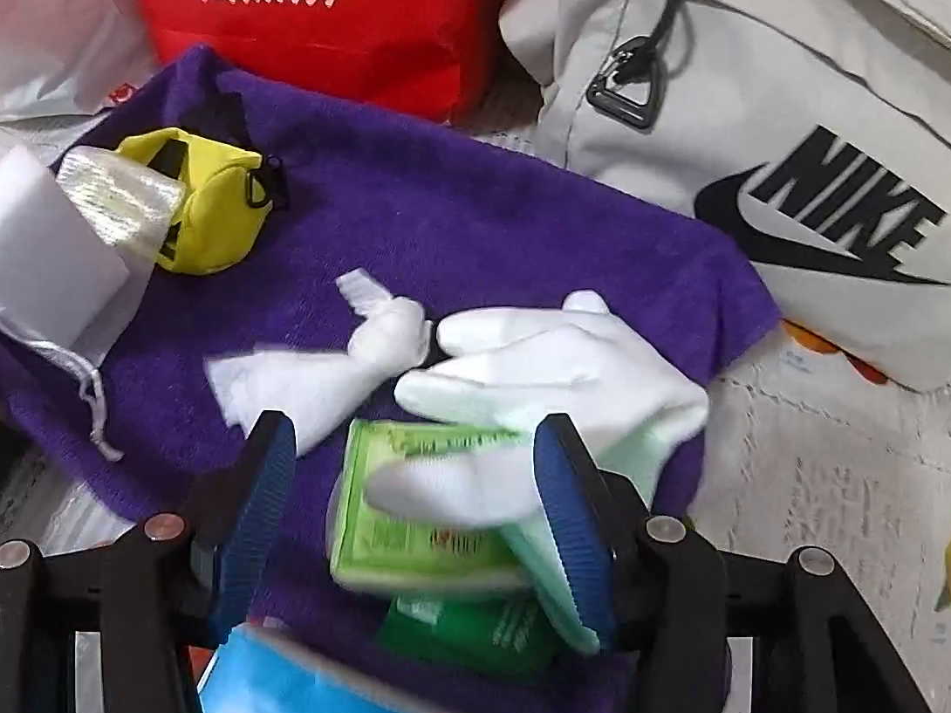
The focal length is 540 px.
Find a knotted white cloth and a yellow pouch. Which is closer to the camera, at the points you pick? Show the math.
Knotted white cloth: pixel (318, 370), depth ≈ 19.3 cm
Yellow pouch: pixel (213, 209), depth ≈ 22.6 cm
Comparison: 19.3 < 22.6
Answer: knotted white cloth
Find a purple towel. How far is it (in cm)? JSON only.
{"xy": [492, 217], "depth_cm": 25.1}
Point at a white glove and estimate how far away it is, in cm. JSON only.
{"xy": [562, 357], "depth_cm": 16.7}
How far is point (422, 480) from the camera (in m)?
0.127
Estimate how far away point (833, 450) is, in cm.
18.4
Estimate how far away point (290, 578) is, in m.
0.150
